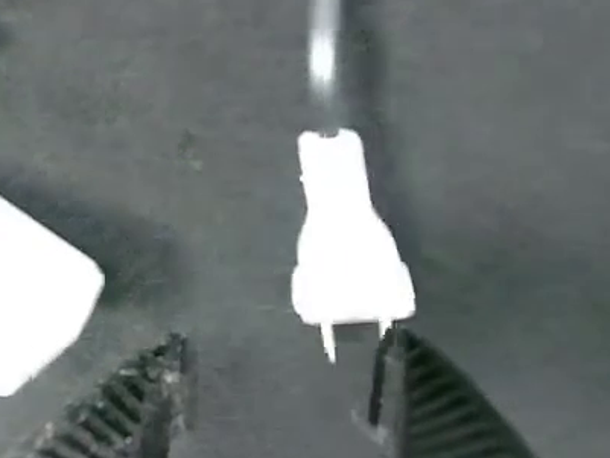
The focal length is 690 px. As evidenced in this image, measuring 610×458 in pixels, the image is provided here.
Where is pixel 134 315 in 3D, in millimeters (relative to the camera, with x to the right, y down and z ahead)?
(-40, 21, 161)

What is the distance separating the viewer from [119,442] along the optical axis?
0.10m

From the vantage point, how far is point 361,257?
138 millimetres

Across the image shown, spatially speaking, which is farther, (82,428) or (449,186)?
(449,186)

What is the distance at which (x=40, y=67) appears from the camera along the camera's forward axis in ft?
0.44

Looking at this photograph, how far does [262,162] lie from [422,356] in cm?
5.0

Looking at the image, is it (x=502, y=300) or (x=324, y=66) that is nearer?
(x=324, y=66)

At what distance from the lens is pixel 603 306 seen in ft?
0.51

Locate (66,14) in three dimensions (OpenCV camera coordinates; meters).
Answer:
(-0.045, -0.040, 0.129)

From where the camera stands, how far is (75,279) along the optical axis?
0.450ft

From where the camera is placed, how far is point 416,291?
6.10 inches

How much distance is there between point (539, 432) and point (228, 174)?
3.93 inches

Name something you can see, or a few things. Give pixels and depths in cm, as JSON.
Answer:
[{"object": "white plug", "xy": [347, 251], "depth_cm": 13.8}]

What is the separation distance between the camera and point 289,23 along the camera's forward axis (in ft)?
0.42

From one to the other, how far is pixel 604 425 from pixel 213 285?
0.10 meters

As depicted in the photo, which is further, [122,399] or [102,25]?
[102,25]

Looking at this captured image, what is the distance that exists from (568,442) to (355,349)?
0.193 ft

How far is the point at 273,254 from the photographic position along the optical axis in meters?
0.15
